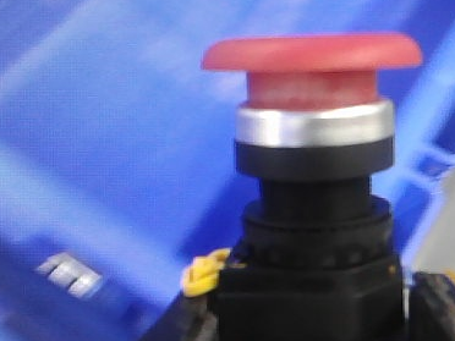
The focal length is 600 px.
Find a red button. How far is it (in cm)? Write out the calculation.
Location: (303, 72)
Endpoints: (310, 35), (314, 109)
Span in pixels = √((314 − 310)² + (109 − 35)²) = 74 px
True span ≈ 1.2 cm
Distance = focal length × true span / span in pixels = 600 × 1.2 / 74 = 9.7 cm
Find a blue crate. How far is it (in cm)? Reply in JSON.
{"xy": [77, 127], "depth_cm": 41.1}
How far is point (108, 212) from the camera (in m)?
0.390
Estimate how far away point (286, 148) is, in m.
0.100
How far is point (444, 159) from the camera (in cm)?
91.0
